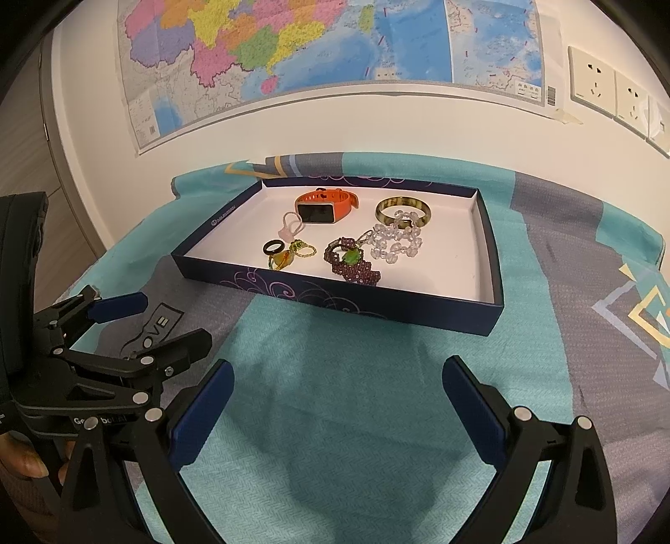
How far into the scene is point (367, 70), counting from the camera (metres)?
Approx. 0.26 metres.
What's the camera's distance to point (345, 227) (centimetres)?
Approx. 27 centimetres.
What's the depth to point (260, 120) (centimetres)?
Approx. 36 centimetres.
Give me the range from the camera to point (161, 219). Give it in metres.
Approx. 0.39 metres.
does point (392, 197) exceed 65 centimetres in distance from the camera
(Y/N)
N.
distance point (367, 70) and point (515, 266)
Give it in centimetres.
Approx. 31 centimetres.
